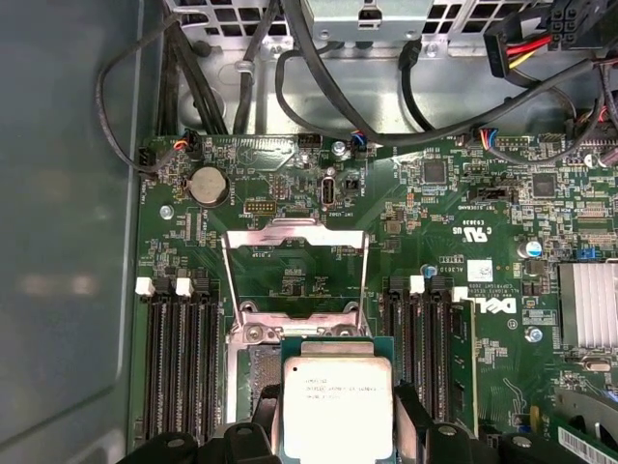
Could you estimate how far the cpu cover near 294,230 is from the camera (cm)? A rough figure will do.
I'd estimate 20 cm.
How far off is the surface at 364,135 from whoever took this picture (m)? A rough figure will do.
About 0.19 m.
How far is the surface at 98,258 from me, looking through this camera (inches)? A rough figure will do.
It's about 7 in away.
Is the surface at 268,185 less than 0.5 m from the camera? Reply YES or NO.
YES
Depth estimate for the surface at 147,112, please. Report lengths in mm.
221 mm from the camera.
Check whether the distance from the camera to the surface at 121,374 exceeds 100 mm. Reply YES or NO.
YES
